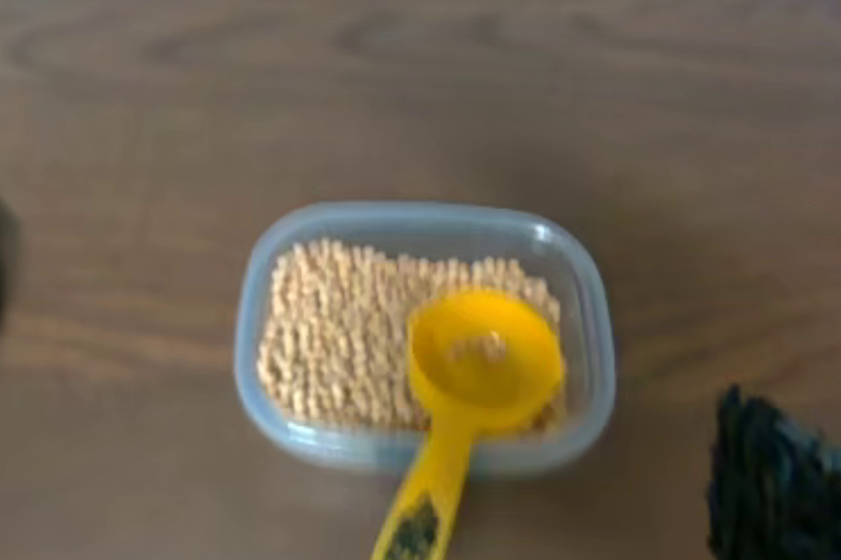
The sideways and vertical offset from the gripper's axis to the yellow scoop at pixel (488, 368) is 0.08 metres to the right and 0.12 metres down.
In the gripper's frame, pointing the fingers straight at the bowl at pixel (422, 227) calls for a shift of 0.05 metres to the right and 0.07 metres down.
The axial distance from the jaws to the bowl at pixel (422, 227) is 0.25 metres.
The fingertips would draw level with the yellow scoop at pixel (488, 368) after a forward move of 0.21 metres.
